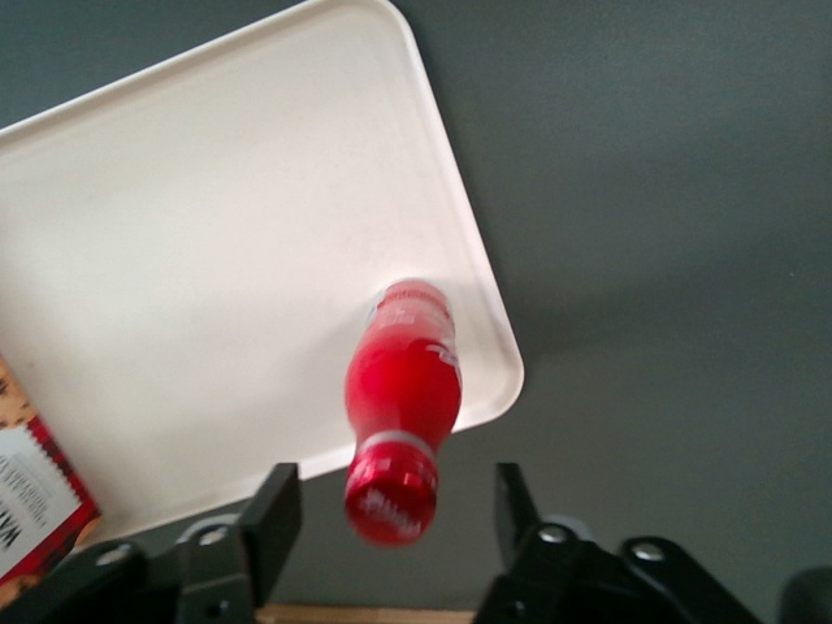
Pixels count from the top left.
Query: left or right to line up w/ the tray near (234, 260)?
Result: left
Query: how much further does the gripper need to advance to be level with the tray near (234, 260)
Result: approx. 0.164 metres
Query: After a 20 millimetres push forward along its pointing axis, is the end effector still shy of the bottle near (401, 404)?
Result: yes
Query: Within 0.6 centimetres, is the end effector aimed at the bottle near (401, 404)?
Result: no
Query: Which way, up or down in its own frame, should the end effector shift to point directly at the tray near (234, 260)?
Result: up
